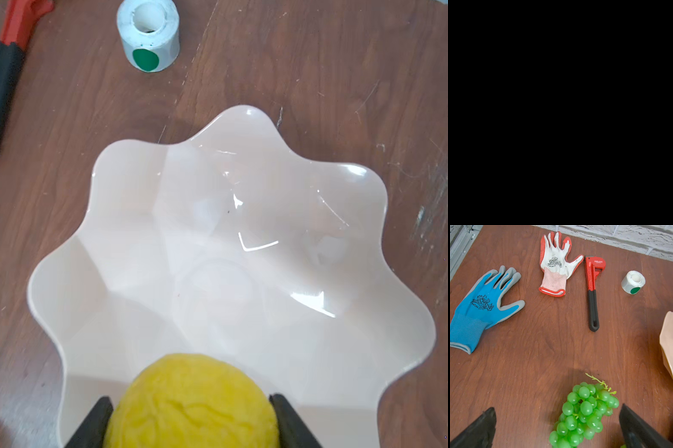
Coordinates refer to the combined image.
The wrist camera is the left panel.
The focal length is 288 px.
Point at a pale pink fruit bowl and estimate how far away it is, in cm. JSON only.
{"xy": [231, 264], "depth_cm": 24.5}
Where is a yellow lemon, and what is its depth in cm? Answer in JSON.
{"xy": [192, 436], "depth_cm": 7.2}
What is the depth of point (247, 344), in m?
0.237
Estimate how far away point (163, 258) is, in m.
0.240
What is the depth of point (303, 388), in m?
0.215
